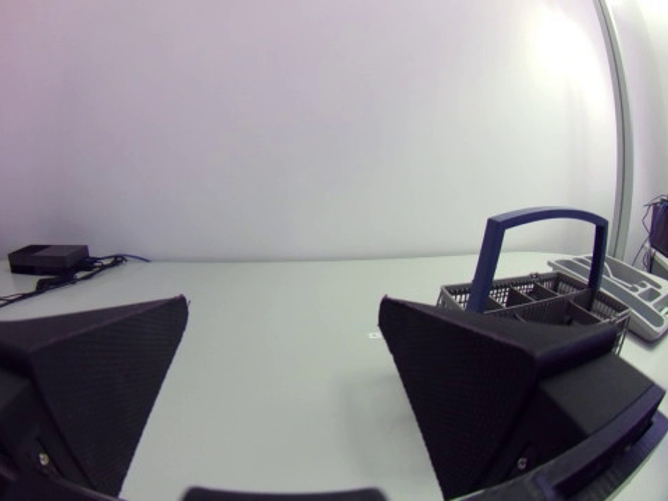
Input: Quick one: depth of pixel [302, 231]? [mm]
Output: Approximately 798 mm.
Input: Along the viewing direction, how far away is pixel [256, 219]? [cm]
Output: Roughly 76.8 cm from the viewpoint.
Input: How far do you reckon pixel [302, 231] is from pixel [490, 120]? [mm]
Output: Somewhere around 649 mm.
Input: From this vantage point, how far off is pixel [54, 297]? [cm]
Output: About 46.0 cm from the camera.
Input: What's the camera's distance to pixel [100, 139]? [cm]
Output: Roughly 62.6 cm from the viewpoint.
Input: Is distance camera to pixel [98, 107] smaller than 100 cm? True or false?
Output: true
